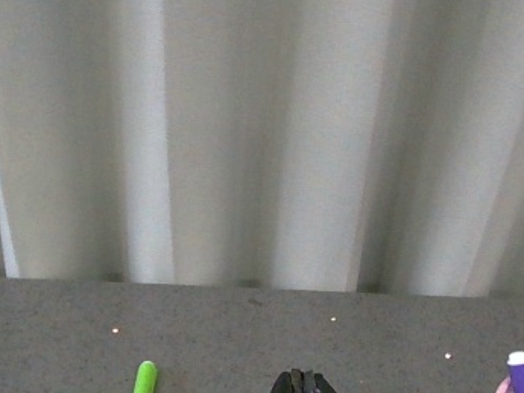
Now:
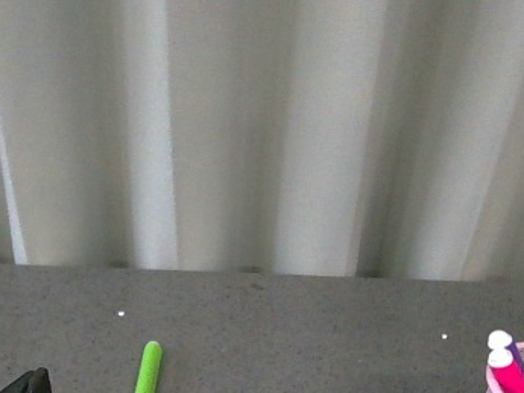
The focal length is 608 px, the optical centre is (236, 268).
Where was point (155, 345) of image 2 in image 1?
[150, 364]
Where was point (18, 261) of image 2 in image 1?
[10, 274]
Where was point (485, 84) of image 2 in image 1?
[491, 96]
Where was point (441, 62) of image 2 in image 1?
[446, 73]
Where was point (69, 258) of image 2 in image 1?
[61, 271]
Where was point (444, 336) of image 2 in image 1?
[447, 355]
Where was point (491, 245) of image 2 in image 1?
[495, 259]
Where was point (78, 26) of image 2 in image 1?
[71, 34]
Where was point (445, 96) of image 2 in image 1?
[450, 108]
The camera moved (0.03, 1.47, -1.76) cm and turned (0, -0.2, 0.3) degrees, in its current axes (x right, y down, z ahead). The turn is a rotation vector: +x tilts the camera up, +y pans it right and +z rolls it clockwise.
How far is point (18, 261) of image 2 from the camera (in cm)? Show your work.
Same point in image 1: (10, 274)
Lens distortion: small
Corrected for the turn = (10, 274) rotated by (0, 0.2, -0.3) degrees = (12, 275)
Parallax in y = 275 - 261 = 14 px
Pixels from centre = 275 - 268 = 7 px
Depth = (focal length * move down - pixels from centre * move ahead) / parallax = (608 * 1.47 - 7 * (-1.76)) / 14 = (893.76 - (-12.32)) / 14 = 906.08 / 14 = 64.7 cm
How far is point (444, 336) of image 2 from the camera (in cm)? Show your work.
Same point in image 1: (447, 355)
Lens distortion: small
Corrected for the turn = (447, 355) rotated by (0, 0.2, -0.3) degrees = (450, 354)
Parallax in y = 354 - 336 = 18 px
Pixels from centre = 354 - 268 = 86 px
Depth = (focal length * move down - pixels from centre * move ahead) / parallax = (608 * 1.47 - 86 * (-1.76)) / 18 = (893.76 - (-151.36)) / 18 = 1045.12 / 18 = 58.1 cm
